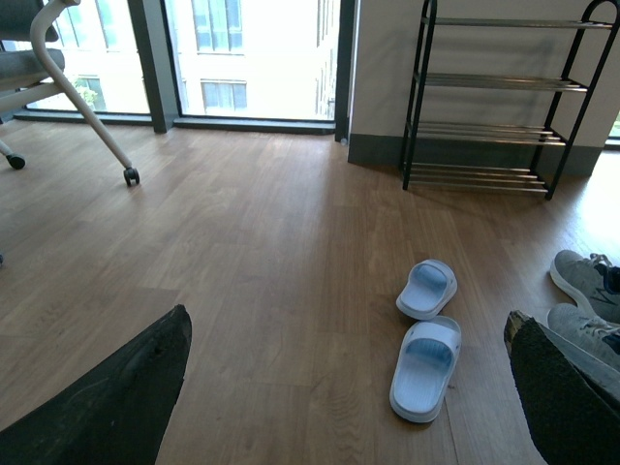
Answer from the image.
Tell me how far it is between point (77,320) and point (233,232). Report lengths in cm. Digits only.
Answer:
43.6
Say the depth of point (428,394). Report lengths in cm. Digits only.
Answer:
60.9
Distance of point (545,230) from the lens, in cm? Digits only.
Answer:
105.5
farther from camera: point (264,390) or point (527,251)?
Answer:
point (527,251)
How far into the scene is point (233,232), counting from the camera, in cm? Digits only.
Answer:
108.3
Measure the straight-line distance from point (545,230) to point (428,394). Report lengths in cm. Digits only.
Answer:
69.5
